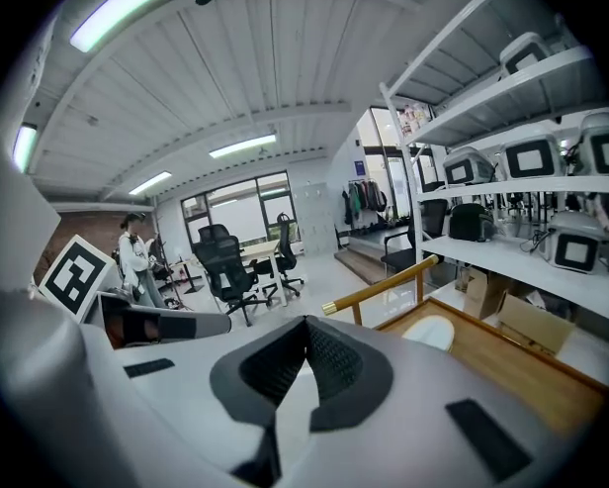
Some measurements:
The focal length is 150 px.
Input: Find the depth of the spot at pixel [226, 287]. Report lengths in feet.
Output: It's about 4.8 feet away.
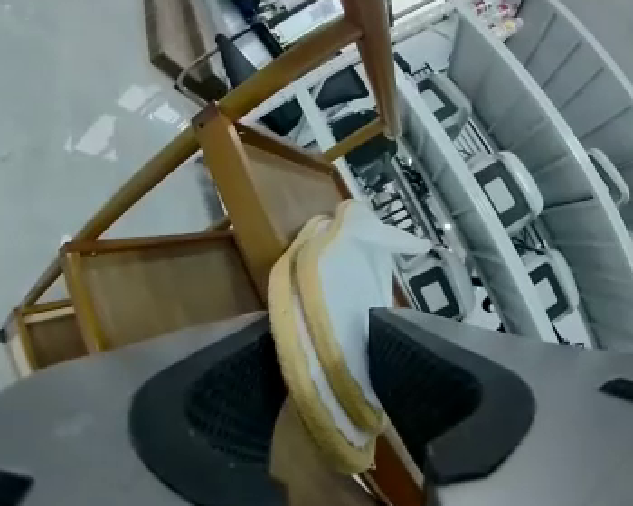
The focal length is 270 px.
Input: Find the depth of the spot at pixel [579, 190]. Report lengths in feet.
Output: It's about 2.6 feet away.
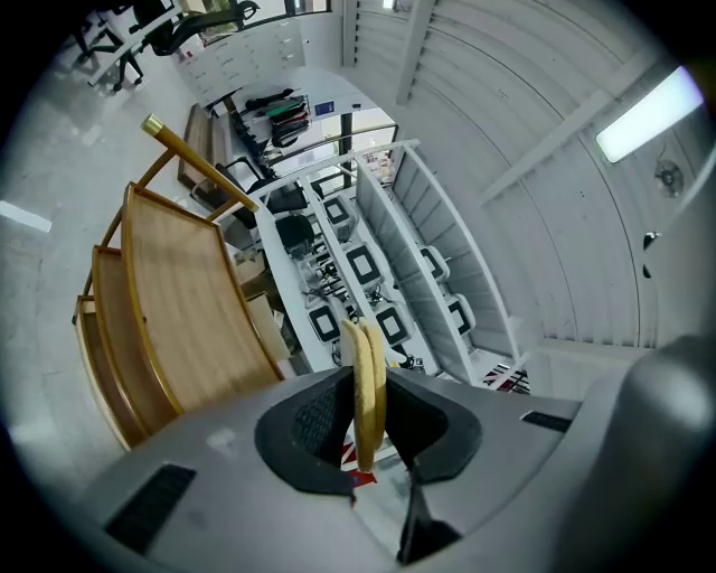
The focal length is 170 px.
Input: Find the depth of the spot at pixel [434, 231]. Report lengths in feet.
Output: It's about 4.5 feet away.
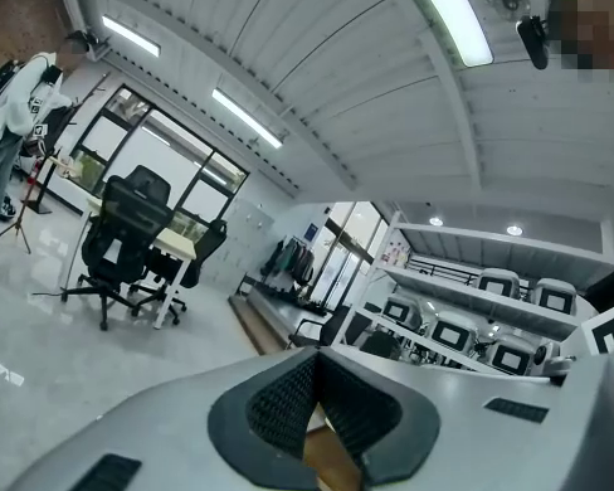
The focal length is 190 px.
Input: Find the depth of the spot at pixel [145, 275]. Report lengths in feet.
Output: It's about 4.4 feet away.
